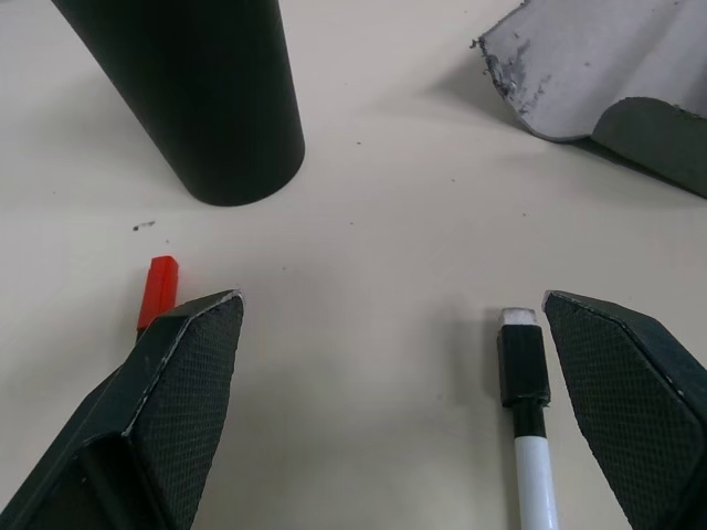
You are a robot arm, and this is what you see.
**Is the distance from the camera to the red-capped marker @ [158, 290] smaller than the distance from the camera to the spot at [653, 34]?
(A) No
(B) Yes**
B

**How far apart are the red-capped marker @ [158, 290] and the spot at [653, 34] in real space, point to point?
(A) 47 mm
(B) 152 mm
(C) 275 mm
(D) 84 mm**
C

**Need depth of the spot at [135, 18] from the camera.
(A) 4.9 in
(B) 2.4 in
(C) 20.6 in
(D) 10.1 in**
A

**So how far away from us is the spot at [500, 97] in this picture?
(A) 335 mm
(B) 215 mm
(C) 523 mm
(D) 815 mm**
B

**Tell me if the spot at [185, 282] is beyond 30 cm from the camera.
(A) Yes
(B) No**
B

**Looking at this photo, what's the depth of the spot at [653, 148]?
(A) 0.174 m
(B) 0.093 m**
A

